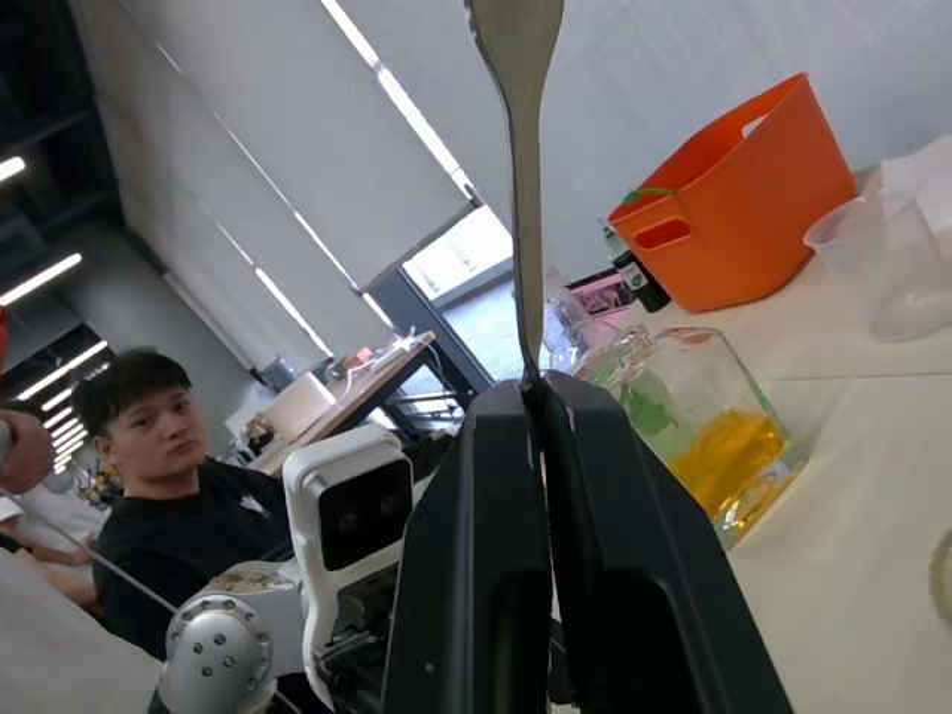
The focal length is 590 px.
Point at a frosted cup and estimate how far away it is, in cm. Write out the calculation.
Location: (878, 246)
Endpoints: (850, 201), (917, 335)
Span in the image = √((917 − 850)² + (335 − 201)²) = 150 px
Physical span ≈ 10.9 cm
Distance from the camera = focal length × physical span / span in the image = 590 × 10.9 / 150 = 42.9 cm
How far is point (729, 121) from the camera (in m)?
0.690
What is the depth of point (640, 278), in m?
0.759
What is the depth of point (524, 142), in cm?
8.2
